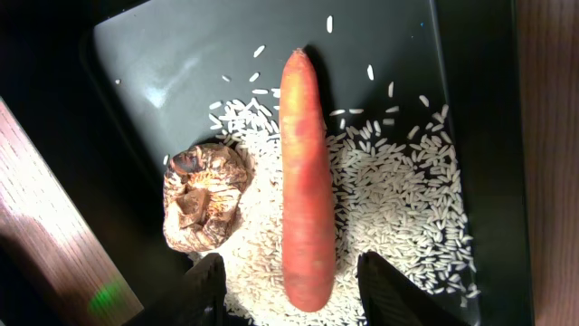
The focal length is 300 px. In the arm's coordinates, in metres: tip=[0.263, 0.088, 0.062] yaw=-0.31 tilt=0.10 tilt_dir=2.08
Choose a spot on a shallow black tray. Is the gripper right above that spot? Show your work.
Shallow black tray: pixel (180, 54)
Spot straight below the gripper: (297, 193)
Gap right in the image ≈ -0.059 m
Gap up in the image ≈ 0.062 m
Image right, in the arm's axes = (cos(yaw), sin(yaw)) = (cos(-0.31), sin(-0.31)) = (0.952, -0.305)
Image up, in the arm's axes = (-sin(yaw), cos(yaw)) = (0.305, 0.952)
Move = gap right × image right + gap up × image up = -0.059 × (0.952, -0.305) + 0.062 × (0.305, 0.952) = (-0.037, 0.077) m
Target = tip + move = (0.263, 0.088) + (-0.037, 0.077) = (0.226, 0.165) m
Length of the move = √((-0.037)² + 0.077²) = 0.085 m
Lined up (within 0.02 m)? 0.085 ≥ 0.02, so no
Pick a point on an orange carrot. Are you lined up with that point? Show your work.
Orange carrot: pixel (307, 180)
Spot straight below the gripper: (297, 193)
Gap right in the image ≈ 0.004 m
Gap up in the image ≈ 0.007 m
Image right, in the arm's axes = (cos(yaw), sin(yaw)) = (cos(-0.31), sin(-0.31)) = (0.952, -0.305)
Image up, in the arm's axes = (-sin(yaw), cos(yaw)) = (0.305, 0.952)
Move = gap right × image right + gap up × image up = 0.004 × (0.952, -0.305) + 0.007 × (0.305, 0.952) = (0.006, 0.005) m
Target = tip + move = (0.263, 0.088) + (0.006, 0.005) = (0.269, 0.093) m
Length of the move = √(0.006² + 0.005²) = 0.008 m
Lined up (within 0.02 m)? 0.008 < 0.02, so yes
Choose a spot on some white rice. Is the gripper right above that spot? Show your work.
White rice: pixel (390, 208)
Spot straight below the gripper: (297, 193)
Gap right in the image ≈ 0.050 m
Gap up in the image ≈ -0.016 m
Image right, in the arm's axes = (cos(yaw), sin(yaw)) = (cos(-0.31), sin(-0.31)) = (0.952, -0.305)
Image up, in the arm's axes = (-sin(yaw), cos(yaw)) = (0.305, 0.952)
Move = gap right × image right + gap up × image up = 0.050 × (0.952, -0.305) + (-0.016) × (0.305, 0.952) = (0.043, -0.030) m
Target = tip + move = (0.263, 0.088) + (0.043, -0.030) = (0.306, 0.058) m
Length of the move = √(0.043² + (-0.030)²) = 0.052 m
Lined up (within 0.02 m)? 0.052 ≥ 0.02, so no
